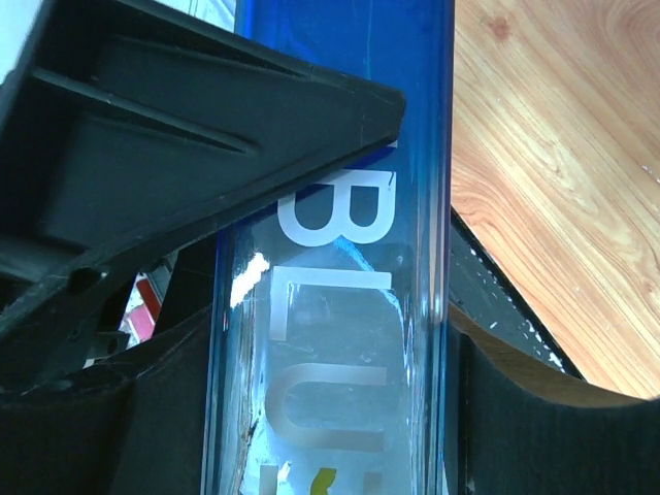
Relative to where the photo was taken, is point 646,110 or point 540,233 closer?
point 646,110

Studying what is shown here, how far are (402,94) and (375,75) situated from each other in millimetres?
10

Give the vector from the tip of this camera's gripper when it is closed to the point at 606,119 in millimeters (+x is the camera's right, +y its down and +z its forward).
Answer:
(159, -93, 98)

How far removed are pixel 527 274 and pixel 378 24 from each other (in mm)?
249

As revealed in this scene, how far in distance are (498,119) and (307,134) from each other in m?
0.239

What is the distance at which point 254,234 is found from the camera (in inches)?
4.36

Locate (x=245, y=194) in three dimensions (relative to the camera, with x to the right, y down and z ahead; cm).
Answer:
(-1.8, -1.2, 9.8)

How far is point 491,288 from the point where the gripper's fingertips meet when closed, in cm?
22.5

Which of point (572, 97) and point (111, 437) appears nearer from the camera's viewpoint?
point (111, 437)

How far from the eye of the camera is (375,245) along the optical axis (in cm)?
10.7

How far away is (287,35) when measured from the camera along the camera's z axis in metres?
0.115

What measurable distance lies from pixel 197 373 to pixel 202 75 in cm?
7.0

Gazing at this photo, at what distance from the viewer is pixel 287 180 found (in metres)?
0.099

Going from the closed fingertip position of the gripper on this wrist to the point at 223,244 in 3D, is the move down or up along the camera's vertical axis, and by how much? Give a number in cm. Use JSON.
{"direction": "up", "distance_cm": 1.9}

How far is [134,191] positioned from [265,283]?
3.6cm

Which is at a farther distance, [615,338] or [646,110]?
[615,338]

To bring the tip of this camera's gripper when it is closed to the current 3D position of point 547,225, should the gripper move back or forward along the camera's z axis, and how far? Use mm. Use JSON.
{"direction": "forward", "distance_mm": 141}

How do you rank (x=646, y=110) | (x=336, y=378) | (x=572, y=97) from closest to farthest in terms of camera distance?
(x=336, y=378) → (x=646, y=110) → (x=572, y=97)

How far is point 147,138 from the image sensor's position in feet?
0.339

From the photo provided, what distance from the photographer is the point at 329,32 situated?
0.114m

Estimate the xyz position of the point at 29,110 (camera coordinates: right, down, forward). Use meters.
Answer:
(-0.062, -0.028, 0.093)

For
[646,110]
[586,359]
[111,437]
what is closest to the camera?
[111,437]

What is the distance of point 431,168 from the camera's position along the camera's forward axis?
0.353ft

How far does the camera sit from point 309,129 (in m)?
0.103

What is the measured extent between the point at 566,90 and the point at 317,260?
0.762 feet

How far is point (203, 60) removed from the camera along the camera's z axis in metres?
0.106

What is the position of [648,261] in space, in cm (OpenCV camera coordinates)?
(18.6, 0.8, 24.8)
